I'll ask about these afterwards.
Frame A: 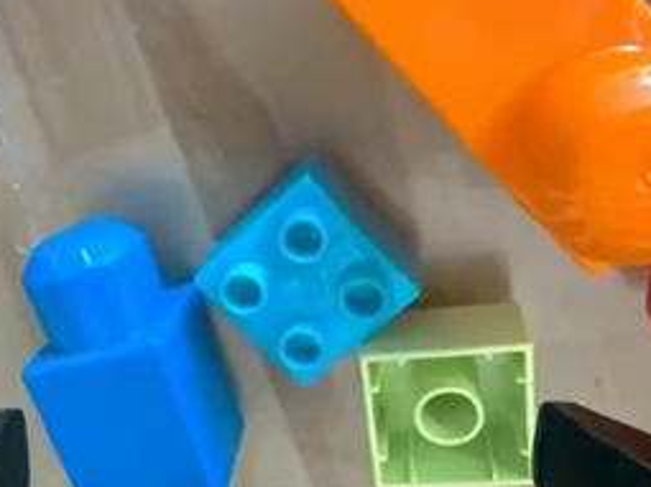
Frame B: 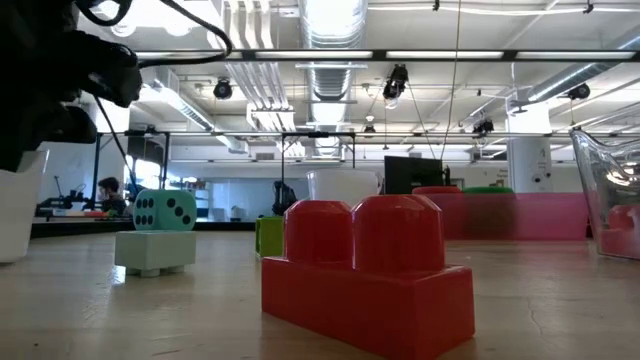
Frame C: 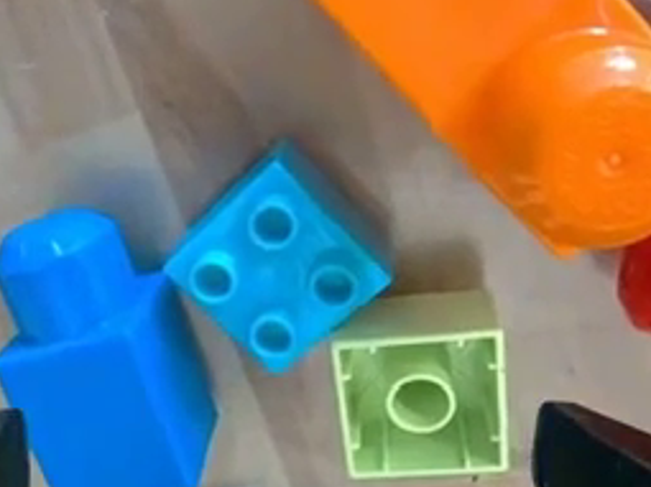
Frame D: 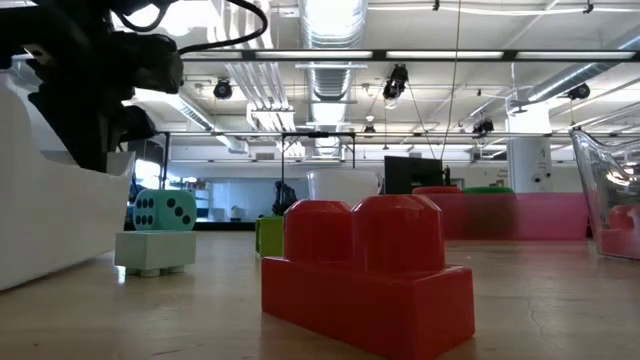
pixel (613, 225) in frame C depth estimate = 114mm
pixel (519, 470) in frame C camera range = 200mm
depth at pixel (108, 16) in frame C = 167mm
